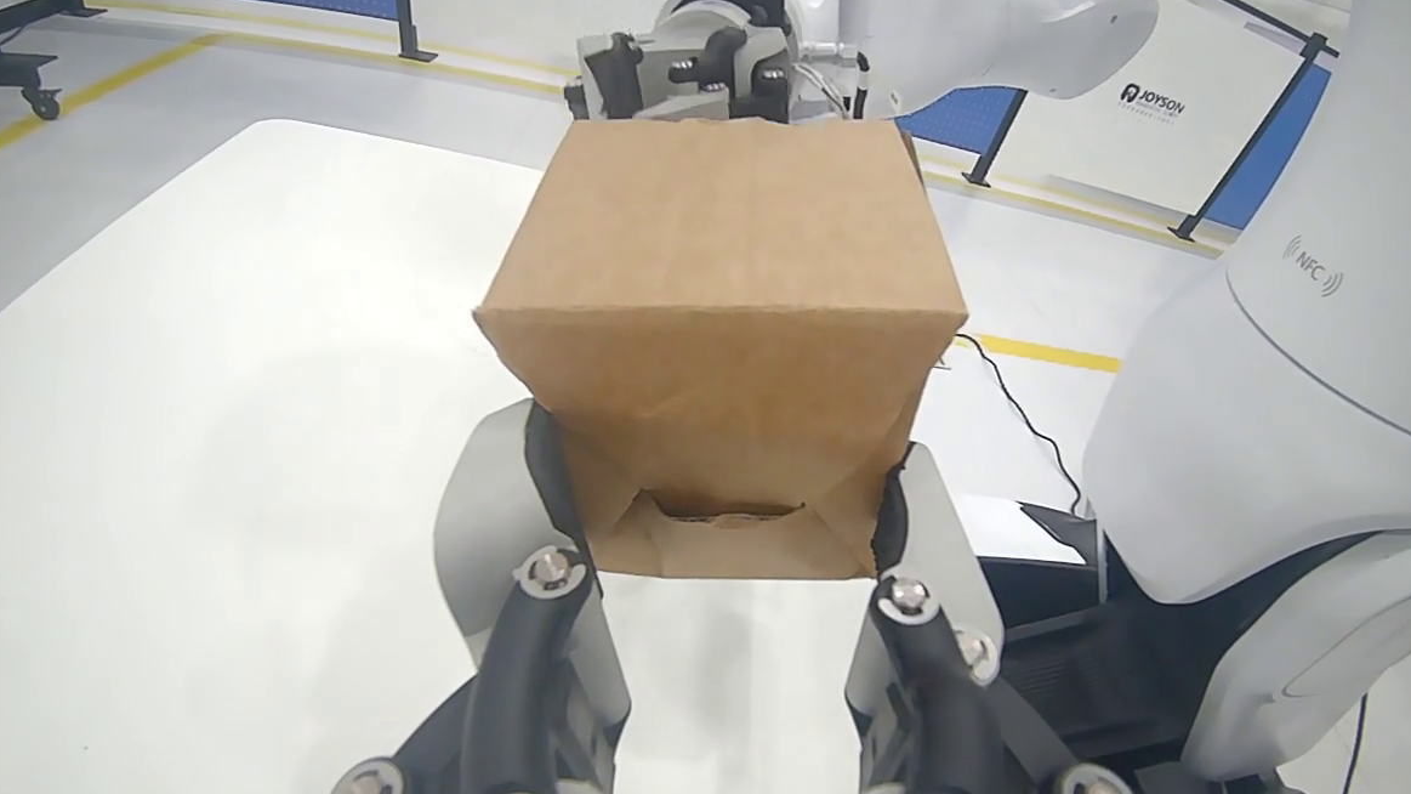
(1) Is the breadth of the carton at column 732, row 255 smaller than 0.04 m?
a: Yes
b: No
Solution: b
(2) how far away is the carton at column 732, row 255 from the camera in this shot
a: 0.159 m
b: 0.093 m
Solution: b
